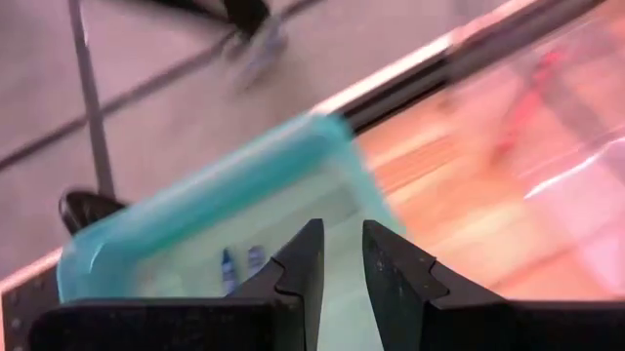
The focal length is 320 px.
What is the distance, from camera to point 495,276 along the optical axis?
7.70 inches

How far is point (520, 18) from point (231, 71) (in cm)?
133.3

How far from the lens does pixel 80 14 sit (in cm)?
178.1

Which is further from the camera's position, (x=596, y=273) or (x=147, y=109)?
(x=147, y=109)

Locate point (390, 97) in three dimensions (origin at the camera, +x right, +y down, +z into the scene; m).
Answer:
(0.057, -0.061, 0.241)

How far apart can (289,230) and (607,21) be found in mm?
285

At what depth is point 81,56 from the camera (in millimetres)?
1664

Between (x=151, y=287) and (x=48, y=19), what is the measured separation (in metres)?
2.37

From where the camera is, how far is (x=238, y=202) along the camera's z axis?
0.24 metres

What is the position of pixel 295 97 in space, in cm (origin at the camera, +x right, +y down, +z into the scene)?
(-8.1, -32.7, 128.8)

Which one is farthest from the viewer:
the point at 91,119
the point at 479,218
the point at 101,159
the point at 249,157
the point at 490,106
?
the point at 91,119

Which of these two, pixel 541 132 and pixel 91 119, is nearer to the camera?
pixel 541 132

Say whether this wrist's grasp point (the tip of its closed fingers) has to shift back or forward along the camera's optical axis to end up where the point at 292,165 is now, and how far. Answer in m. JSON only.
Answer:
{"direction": "forward", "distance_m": 0.097}

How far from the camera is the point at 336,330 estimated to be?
20.4 cm

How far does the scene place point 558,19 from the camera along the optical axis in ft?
0.78

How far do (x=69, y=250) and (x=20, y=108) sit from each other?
6.657 ft

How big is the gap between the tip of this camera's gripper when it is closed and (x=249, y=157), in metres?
0.10

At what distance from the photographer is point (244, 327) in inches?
1.39

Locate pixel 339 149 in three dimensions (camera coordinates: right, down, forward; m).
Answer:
(0.014, -0.016, 0.182)

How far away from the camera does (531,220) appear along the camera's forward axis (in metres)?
0.20

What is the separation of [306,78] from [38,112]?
1395mm

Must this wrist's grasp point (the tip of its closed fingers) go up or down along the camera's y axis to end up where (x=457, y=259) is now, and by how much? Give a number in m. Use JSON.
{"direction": "down", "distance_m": 0.034}

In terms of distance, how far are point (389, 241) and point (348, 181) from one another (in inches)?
5.89

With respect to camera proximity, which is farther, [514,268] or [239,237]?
[239,237]

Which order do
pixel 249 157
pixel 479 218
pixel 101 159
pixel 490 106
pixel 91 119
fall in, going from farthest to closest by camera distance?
pixel 91 119 → pixel 101 159 → pixel 490 106 → pixel 479 218 → pixel 249 157

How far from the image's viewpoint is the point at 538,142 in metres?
0.22

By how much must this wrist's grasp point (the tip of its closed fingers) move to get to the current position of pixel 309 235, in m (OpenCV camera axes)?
(-0.012, -0.003, -0.019)
